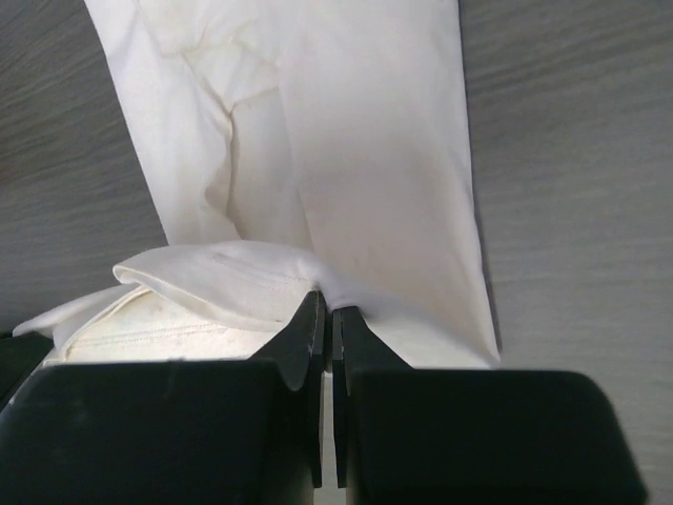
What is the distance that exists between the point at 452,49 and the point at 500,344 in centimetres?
17.8

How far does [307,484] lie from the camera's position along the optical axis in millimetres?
75

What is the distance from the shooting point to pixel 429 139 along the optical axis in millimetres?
235

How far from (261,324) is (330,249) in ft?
0.44

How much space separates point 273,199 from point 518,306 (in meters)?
0.18

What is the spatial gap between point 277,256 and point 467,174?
0.13 metres

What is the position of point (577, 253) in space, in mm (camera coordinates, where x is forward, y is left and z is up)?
(224, -131, -1)

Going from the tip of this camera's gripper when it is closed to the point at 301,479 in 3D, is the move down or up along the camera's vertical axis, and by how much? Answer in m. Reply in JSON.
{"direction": "down", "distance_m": 0.018}

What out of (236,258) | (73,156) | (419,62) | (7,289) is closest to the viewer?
(236,258)

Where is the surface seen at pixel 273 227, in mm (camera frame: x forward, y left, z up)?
(304, 47, 18)

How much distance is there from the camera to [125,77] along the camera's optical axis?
1.025 feet

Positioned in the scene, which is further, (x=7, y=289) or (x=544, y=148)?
(x=7, y=289)

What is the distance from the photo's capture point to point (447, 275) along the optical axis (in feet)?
0.85

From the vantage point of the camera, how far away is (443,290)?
0.27 metres

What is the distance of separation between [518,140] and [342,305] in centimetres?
15.2

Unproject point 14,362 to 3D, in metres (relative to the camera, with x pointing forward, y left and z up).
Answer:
(0.225, 0.179, -0.061)

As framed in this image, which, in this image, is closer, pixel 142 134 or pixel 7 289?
pixel 142 134

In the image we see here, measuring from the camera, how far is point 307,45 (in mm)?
245

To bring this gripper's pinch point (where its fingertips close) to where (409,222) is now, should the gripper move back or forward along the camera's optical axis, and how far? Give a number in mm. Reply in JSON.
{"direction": "forward", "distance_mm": 109}

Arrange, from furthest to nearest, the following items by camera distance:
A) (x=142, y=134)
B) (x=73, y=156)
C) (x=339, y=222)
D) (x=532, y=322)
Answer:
(x=73, y=156), (x=142, y=134), (x=339, y=222), (x=532, y=322)

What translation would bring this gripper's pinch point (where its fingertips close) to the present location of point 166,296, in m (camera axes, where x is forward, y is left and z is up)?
(0.027, 0.071, -0.001)

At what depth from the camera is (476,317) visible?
262mm

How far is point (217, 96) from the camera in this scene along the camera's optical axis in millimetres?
284

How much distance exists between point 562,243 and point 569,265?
0.045 feet

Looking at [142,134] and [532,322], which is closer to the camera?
[532,322]

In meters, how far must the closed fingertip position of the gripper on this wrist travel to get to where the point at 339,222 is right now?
0.14

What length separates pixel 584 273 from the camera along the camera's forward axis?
0.23 meters
